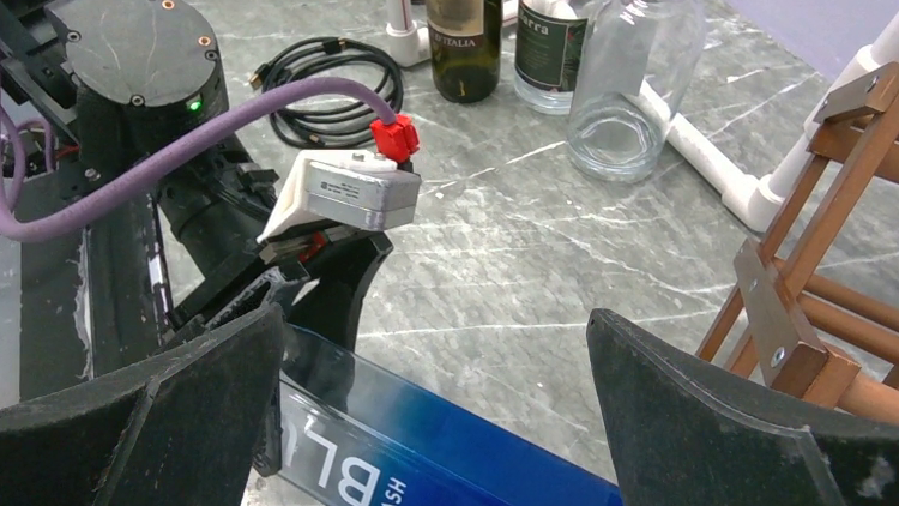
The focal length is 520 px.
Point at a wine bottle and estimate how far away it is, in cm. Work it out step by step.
Position in the image: (459, 80)
Edge pixels: (429, 36), (500, 36)
Size in pixels = 500 - 429 = 71 px
True size ≈ 6.9 cm
Distance from the camera = focal length · true size / size in pixels = 520 · 6.9 / 71 = 50.5 cm
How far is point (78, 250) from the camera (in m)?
0.474
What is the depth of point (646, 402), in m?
0.102
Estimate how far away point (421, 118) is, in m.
0.557
